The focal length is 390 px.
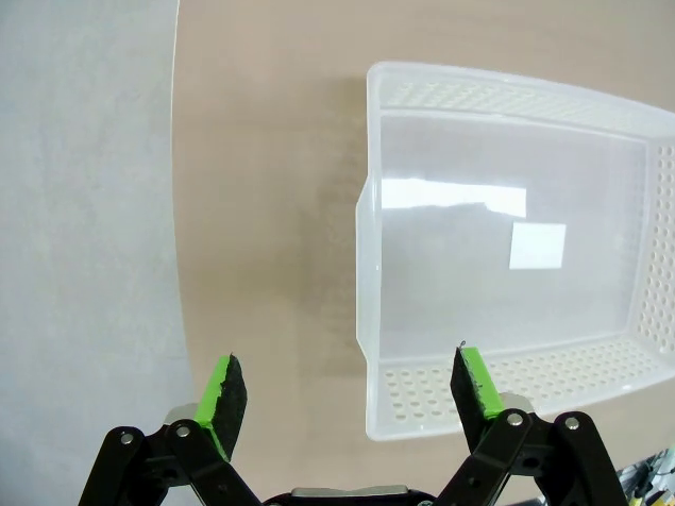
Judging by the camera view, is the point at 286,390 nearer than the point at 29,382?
Yes

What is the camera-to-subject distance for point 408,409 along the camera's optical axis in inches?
9.26

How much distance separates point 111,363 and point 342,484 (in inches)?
48.15

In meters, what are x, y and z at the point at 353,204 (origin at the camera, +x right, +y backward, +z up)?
(0.011, -0.260, 0.033)

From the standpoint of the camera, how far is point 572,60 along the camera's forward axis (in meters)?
0.238

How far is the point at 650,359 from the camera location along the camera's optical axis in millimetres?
253

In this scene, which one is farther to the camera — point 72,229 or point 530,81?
point 72,229

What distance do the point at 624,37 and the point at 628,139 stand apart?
96 millimetres

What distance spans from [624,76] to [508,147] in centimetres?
14.6

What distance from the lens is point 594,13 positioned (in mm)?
228

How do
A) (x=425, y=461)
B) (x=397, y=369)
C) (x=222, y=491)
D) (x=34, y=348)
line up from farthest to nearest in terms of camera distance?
(x=34, y=348) → (x=425, y=461) → (x=397, y=369) → (x=222, y=491)

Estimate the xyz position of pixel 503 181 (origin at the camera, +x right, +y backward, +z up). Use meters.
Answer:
(0.121, -0.260, 0.053)

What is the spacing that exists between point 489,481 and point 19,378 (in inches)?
74.35

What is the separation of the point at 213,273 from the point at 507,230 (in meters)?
0.219

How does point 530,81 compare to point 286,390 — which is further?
point 286,390

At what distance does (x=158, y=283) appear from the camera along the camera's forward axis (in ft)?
3.739

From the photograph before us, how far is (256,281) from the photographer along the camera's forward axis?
0.888 ft

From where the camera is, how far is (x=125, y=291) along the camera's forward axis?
3.740 feet

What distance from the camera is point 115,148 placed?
1036mm

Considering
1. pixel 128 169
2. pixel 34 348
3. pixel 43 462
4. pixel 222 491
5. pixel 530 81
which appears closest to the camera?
pixel 222 491

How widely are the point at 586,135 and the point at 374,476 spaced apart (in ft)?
1.149

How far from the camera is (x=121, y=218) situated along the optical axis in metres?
1.086

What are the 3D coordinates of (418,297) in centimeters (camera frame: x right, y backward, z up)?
(5.9, -27.7, -3.2)
